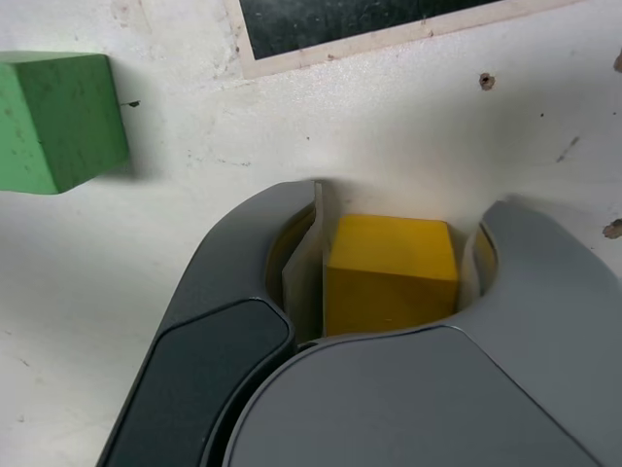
distance from camera to the surface at (88, 58)?
1: 13.2 centimeters
2: 6.8 centimeters
1
What's the depth of the surface at (228, 176) in this frame?
1: 7.1 centimeters
2: 15.2 centimeters
2
Verify: the surface at (193, 342) has smaller depth from the camera than the surface at (480, 199).
1: Yes
2: No
1
Depth to the surface at (502, 30), please.
1: 16.9 centimeters
2: 10.9 centimeters
3: 7.1 centimeters
2
